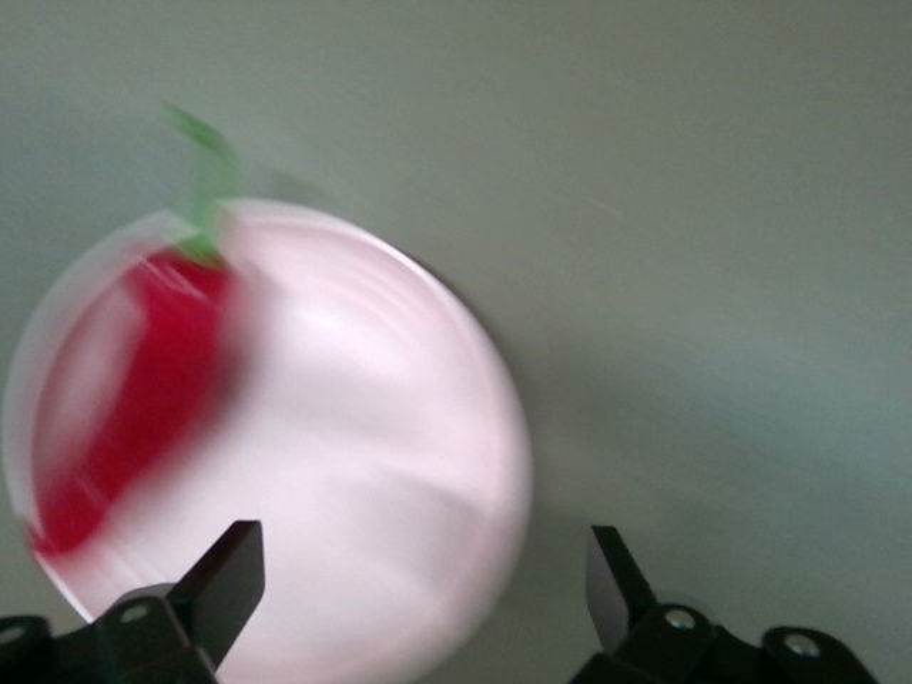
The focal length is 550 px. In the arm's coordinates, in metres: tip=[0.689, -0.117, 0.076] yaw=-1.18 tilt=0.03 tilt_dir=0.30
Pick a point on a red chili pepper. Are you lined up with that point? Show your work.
Red chili pepper: at (136, 386)
Where the gripper would land: (435, 488)
Error right in the image ≈ -0.110 m
Error up in the image ≈ 0.048 m
Image right, in the arm's axes = (cos(yaw), sin(yaw)) = (cos(-1.18), sin(-1.18)) = (0.381, -0.925)
Image up, in the arm's axes = (-sin(yaw), cos(yaw)) = (0.925, 0.381)
Move = error right × image right + error up × image up = -0.110 × (0.381, -0.925) + 0.048 × (0.925, 0.381) = (0.002, 0.120) m
New position = tip + move = (0.689, -0.117) + (0.002, 0.120) = (0.691, 0.003) m
Distance to move = √(0.002² + 0.120²) = 0.120 m
Lined up (within 0.02 m)? 0.120 ≥ 0.02, so no
